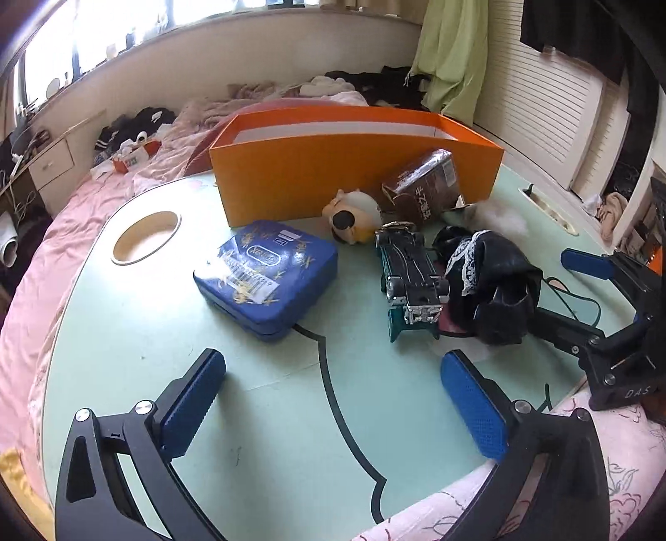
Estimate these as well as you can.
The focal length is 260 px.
Operator: Please compare the brown packet @ <421, 187> and the green toy car @ <412, 286> and say which is nearer to the camera.
Robot: green toy car
Operator: Measure how far the brown packet @ <421, 187> and the blue tin @ <266, 274> are from each other. Give it in inches. Just the number.
Robot: 5
Operator: Give the range difference of the big orange box @ <354, 166> relative to the pale green table @ <137, 333>. Give it in inches. Just the number.
Robot: 2
Operator: Can you tell if the blue tin @ <266, 274> is more than 3.2 inches away from the camera?
Robot: Yes
Operator: Find the depth of the small toy pig @ <354, 216>. Give it in inches. Just the number.
Robot: 6
